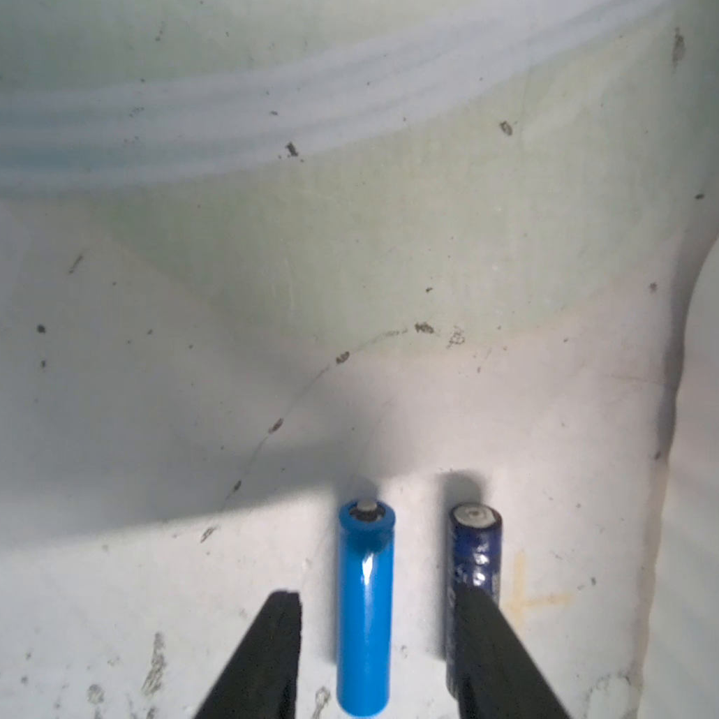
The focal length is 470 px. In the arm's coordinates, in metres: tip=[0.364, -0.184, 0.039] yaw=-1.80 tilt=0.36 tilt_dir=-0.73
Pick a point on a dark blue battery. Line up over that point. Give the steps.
Dark blue battery: at (472, 519)
Where the gripper would land: (368, 546)
Error right in the image ≈ 0.026 m
Error up in the image ≈ 0.002 m
Image right, in the arm's axes = (cos(yaw), sin(yaw)) = (cos(-1.80), sin(-1.80)) = (-0.227, -0.974)
Image up, in the arm's axes = (-sin(yaw), cos(yaw)) = (0.974, -0.227)
Move = error right × image right + error up × image up = 0.026 × (-0.227, -0.974) + 0.002 × (0.974, -0.227) = (-0.004, -0.026) m
Goal = tip + move = (0.364, -0.184) + (-0.004, -0.026) = (0.360, -0.210) m
Distance to move = √((-0.004)² + (-0.026)²) = 0.026 m
Lined up already (within 0.02 m)? 0.026 ≥ 0.02, so no
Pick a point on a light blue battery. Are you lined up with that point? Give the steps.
Light blue battery: at (366, 516)
Where the gripper would land: (368, 546)
Error right in the image ≈ 0.000 m
Error up in the image ≈ 0.004 m
Image right, in the arm's axes = (cos(yaw), sin(yaw)) = (cos(-1.80), sin(-1.80)) = (-0.227, -0.974)
Image up, in the arm's axes = (-sin(yaw), cos(yaw)) = (0.974, -0.227)
Move = error right × image right + error up × image up = 0.000 × (-0.227, -0.974) + 0.004 × (0.974, -0.227) = (0.004, -0.001) m
Goal = tip + move = (0.364, -0.184) + (0.004, -0.001) = (0.368, -0.185) m
Distance to move = √(0.004² + (-0.001)²) = 0.004 m
Lined up (within 0.02 m)? 0.004 < 0.02, so yes
